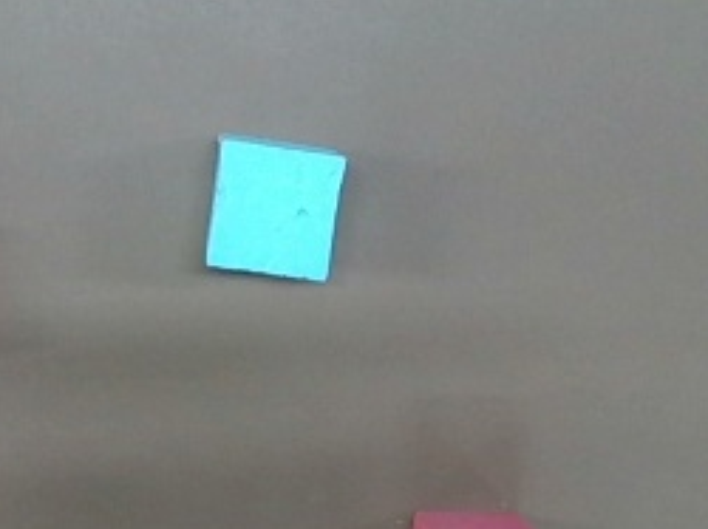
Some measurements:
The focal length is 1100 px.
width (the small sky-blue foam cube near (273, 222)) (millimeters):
57
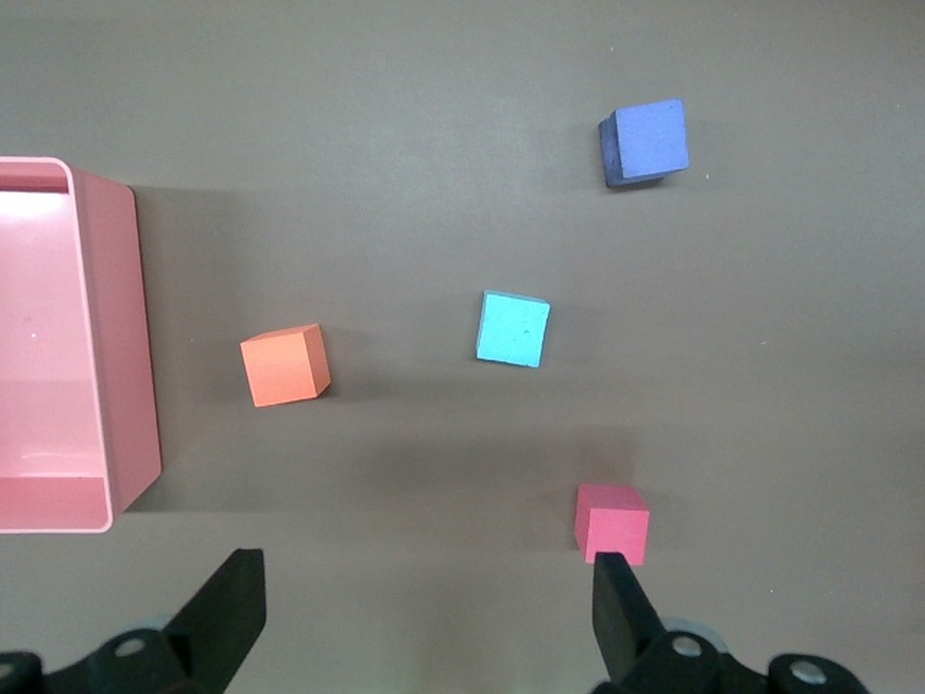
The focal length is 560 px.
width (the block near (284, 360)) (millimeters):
74
